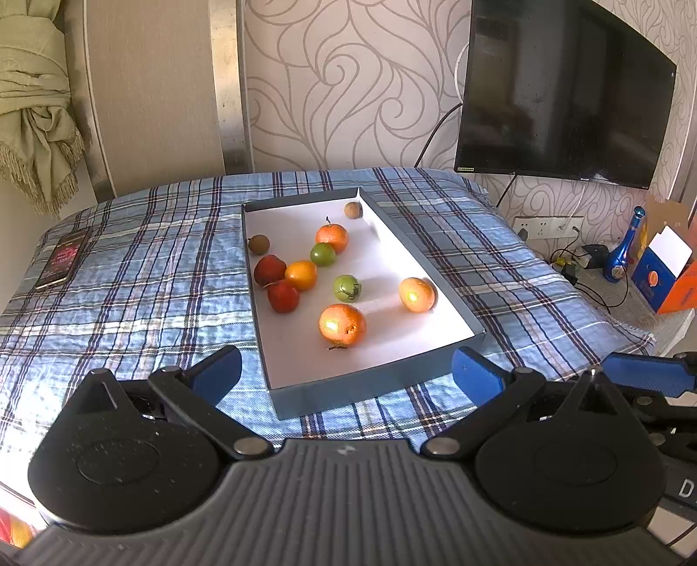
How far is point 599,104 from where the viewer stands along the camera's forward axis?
59.2 cm

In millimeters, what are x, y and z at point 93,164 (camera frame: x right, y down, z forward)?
(-561, -240, 524)

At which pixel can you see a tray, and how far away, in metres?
[436, 279], 0.301 metres

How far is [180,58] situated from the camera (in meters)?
0.458

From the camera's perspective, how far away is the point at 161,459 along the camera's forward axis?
0.162 feet

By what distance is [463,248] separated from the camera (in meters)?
0.413

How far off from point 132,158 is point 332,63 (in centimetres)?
46.8

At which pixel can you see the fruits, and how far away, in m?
(342,325), 0.256 m

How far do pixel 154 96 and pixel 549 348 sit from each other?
2.472ft

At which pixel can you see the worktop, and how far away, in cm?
[131,279], 35.5 cm

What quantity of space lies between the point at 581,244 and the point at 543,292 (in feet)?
3.121

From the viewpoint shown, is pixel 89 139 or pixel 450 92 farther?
pixel 450 92

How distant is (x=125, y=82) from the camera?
452mm

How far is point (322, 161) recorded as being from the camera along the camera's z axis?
70.4 cm

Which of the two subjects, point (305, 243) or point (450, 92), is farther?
point (450, 92)

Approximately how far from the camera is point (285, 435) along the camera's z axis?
21.2 cm

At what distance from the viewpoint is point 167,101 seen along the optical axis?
0.505 meters

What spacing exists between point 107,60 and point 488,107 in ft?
2.645

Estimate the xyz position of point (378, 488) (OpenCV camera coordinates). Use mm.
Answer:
(5, 38, 48)

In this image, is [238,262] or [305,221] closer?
[238,262]
